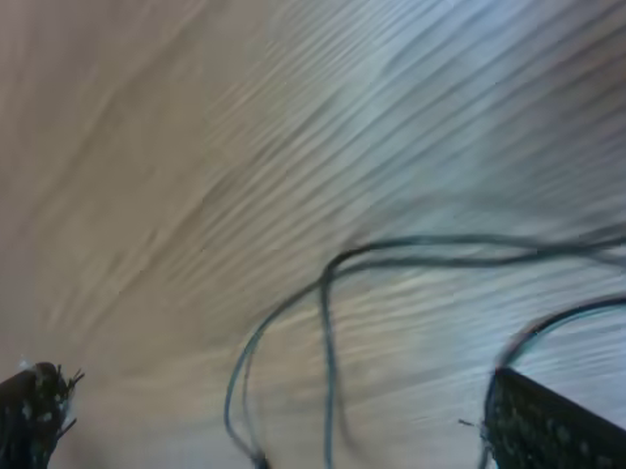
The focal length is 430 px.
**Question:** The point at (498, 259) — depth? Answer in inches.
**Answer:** 9.9 inches

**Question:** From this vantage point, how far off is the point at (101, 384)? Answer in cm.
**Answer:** 51.1 centimetres

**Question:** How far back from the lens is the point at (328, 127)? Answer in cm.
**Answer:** 25.9 centimetres

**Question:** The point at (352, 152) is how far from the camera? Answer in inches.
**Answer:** 10.2 inches

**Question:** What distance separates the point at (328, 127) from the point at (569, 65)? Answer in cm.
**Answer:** 12.3 centimetres

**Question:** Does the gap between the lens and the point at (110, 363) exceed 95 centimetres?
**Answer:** No

